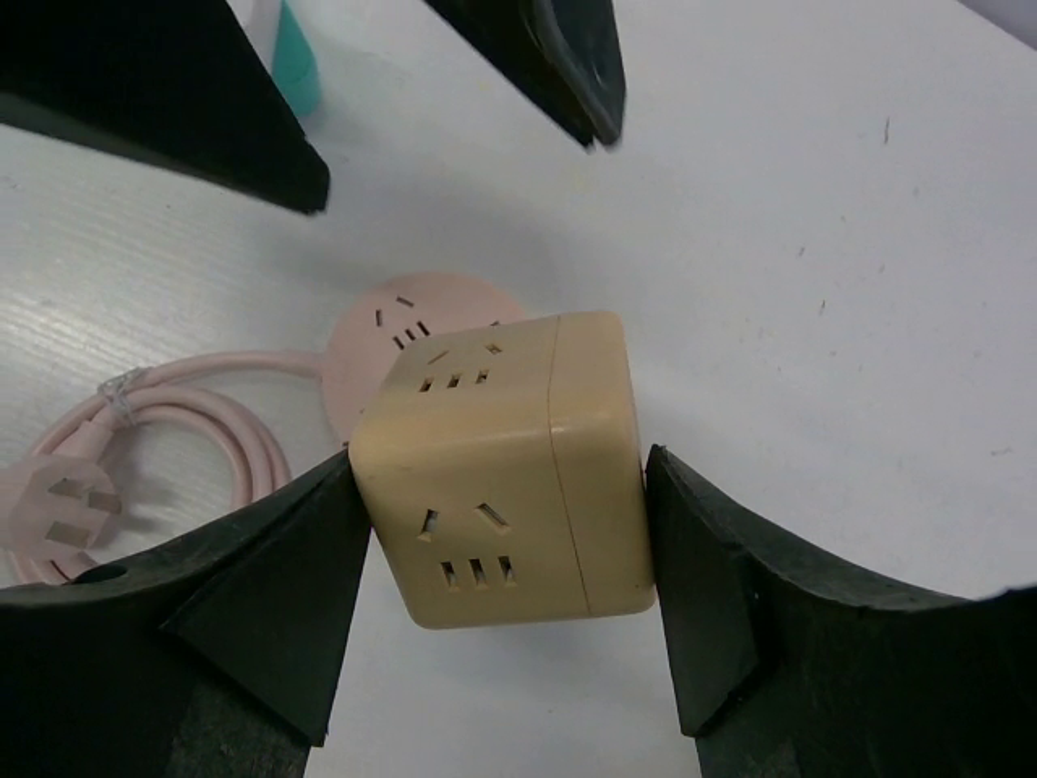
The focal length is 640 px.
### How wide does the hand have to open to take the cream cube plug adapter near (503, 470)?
About 2.2 inches.

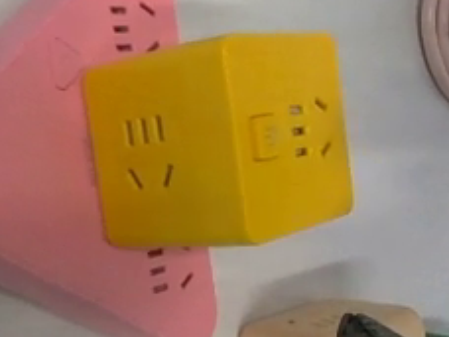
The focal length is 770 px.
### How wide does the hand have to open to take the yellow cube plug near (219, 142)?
About 3.1 inches.

